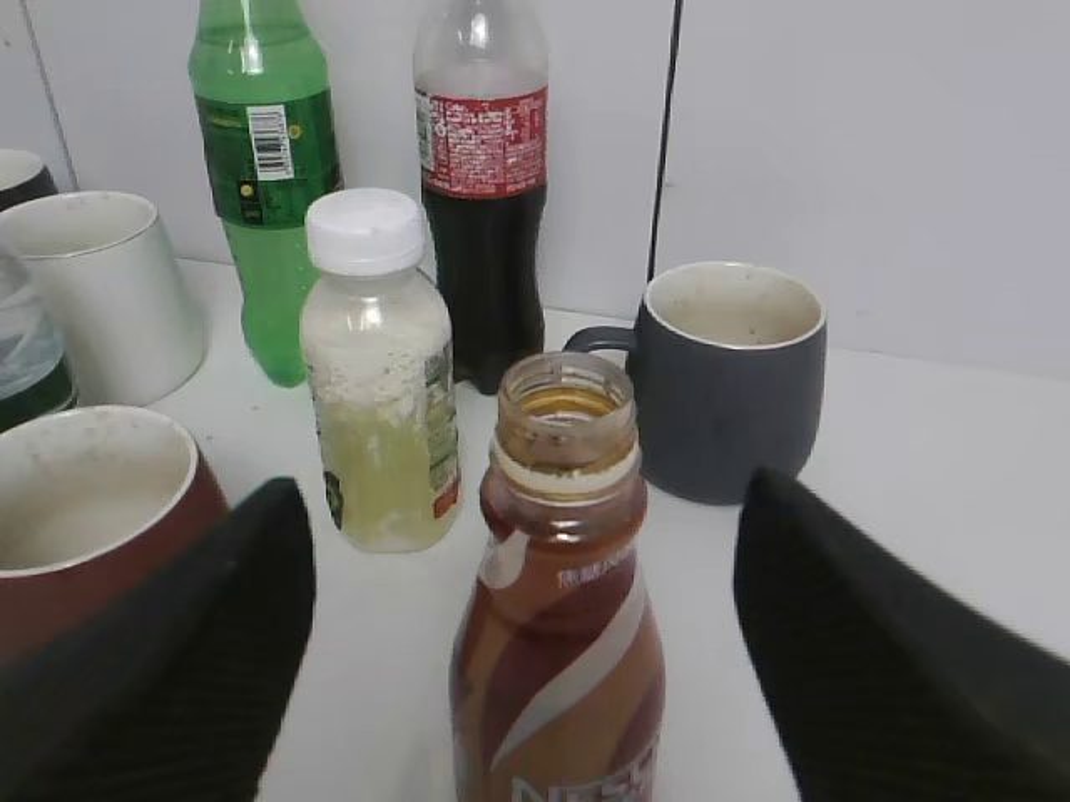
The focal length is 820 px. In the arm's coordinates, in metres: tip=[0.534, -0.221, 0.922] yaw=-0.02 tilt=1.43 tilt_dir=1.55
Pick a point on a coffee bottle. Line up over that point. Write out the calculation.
Coffee bottle: pixel (560, 619)
Spot straight below the gripper: below the image
Gap right in the image ≈ 0.007 m
Gap up in the image ≈ 0.030 m
Image right, in the arm's axes = (cos(yaw), sin(yaw)) = (cos(-0.02), sin(-0.02)) = (1.000, -0.020)
Image up, in the arm's axes = (-sin(yaw), cos(yaw)) = (0.020, 1.000)
Move = gap right · image right + gap up · image up = 0.007 · (1.000, -0.020) + 0.030 · (0.020, 1.000) = (0.008, 0.030) m
Target = tip + move = (0.534, -0.221) + (0.008, 0.030) = (0.542, -0.191) m
Length of the move = √(0.008² + 0.030²) = 0.031 m
Lined up already (within 0.02 m)? 0.031 ≥ 0.02, so no
